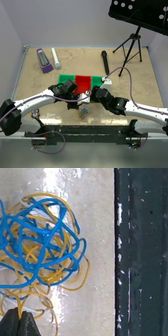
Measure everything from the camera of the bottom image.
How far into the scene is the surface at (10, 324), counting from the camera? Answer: I'd estimate 113 millimeters.
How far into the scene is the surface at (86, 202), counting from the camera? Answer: I'd estimate 227 millimeters.
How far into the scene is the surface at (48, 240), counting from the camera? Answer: I'd estimate 197 millimeters.
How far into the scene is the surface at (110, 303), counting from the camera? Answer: I'd estimate 242 millimeters.
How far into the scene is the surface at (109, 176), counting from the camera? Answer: I'd estimate 231 millimeters.
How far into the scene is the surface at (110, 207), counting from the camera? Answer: I'd estimate 234 millimeters.
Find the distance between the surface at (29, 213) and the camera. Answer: Somewhere near 210 millimeters.
